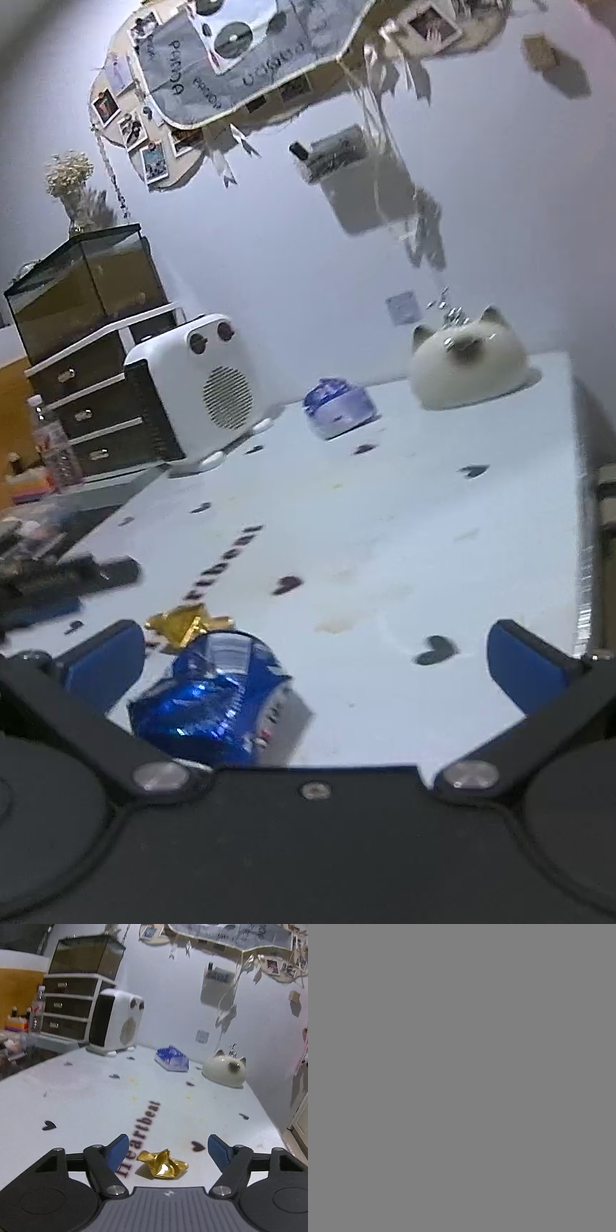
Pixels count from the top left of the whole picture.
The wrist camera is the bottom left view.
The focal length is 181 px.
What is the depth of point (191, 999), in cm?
73.4
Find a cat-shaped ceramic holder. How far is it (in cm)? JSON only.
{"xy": [225, 1070], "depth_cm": 62.9}
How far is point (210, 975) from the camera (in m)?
0.629
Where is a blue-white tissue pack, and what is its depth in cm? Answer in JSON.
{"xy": [172, 1059], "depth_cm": 61.2}
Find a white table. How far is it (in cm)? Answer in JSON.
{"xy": [84, 1103], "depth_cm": 32.4}
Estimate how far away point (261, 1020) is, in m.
0.711
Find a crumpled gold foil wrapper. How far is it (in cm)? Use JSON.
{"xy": [163, 1166], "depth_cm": 22.9}
